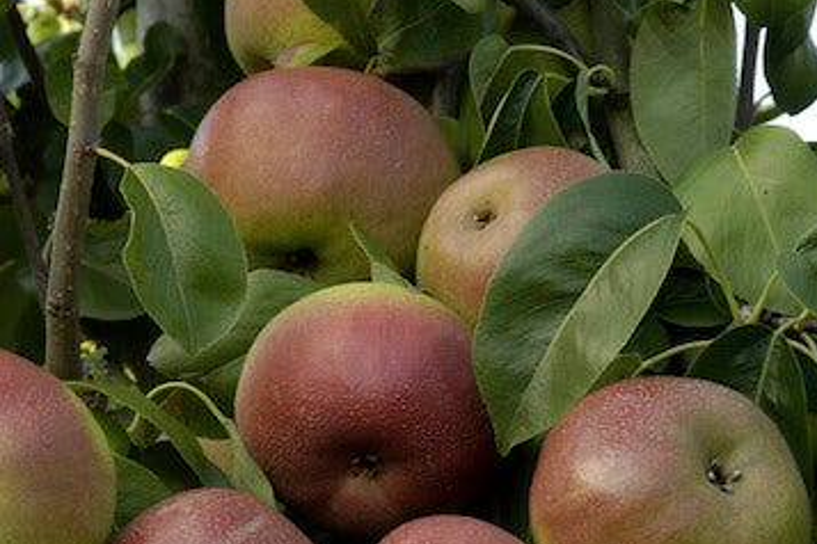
A string stretched from the glossy leaf at column 570, row 298 to the surface at column 21, row 325 would measure 30 centimeters.
Depth-wise, of the surface at column 21, row 325 and the surface at column 637, row 426, the nearer is the surface at column 637, row 426.
Going straight from the surface at column 731, row 273 to the surface at column 449, row 410 covers 9 centimeters.
The glossy leaf at column 570, row 298 lies at roughly 90 centimeters from the camera.
From the viewpoint of this photo, the surface at column 449, row 410 is 90 centimeters away.
The camera sees the surface at column 731, row 273 at a depth of 93 centimeters.
